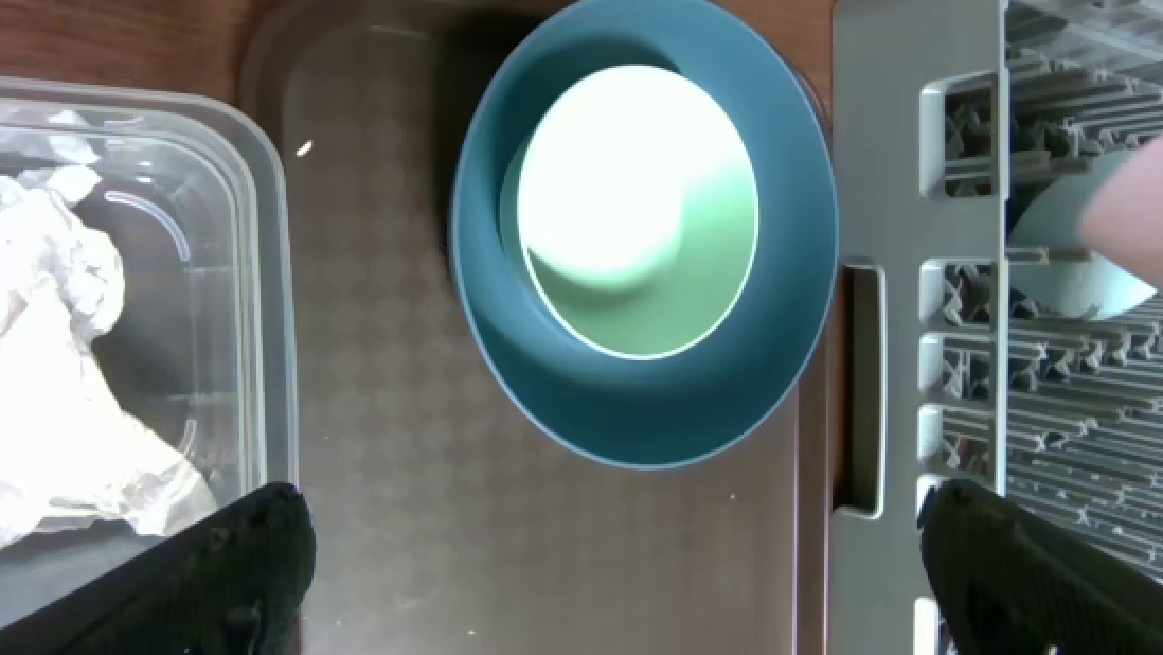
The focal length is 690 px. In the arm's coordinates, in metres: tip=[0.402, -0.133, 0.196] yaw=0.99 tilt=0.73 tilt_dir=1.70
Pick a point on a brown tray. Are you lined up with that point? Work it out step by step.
Brown tray: at (507, 547)
Going straight down, the gripper lands at: (315, 357)
Error right in the picture ~ 0.081 m
Error up in the picture ~ -0.090 m
Picture right, in the arm's axes = (cos(yaw), sin(yaw)) = (cos(0.99), sin(0.99)) = (0.549, 0.836)
Picture up, in the arm's axes = (-sin(yaw), cos(yaw)) = (-0.836, 0.549)
Move = error right * picture right + error up * picture up = 0.081 * (0.549, 0.836) + (-0.090) * (-0.836, 0.549) = (0.120, 0.018) m
Goal = tip + move = (0.402, -0.133) + (0.120, 0.018) = (0.522, -0.115) m
Distance to move = sqrt(0.120**2 + 0.018**2) = 0.121 m
Lined up (within 0.02 m)? 0.121 >= 0.02, so no
